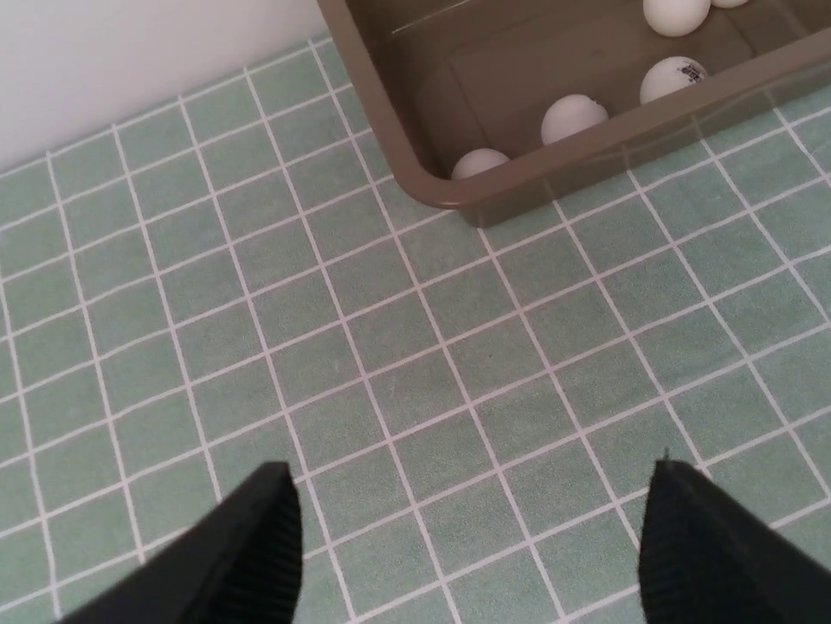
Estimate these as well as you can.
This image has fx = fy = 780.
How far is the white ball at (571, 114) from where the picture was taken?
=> around 44.1 centimetres
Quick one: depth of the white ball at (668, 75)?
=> around 44.9 centimetres
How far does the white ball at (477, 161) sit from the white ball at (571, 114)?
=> around 5.9 centimetres
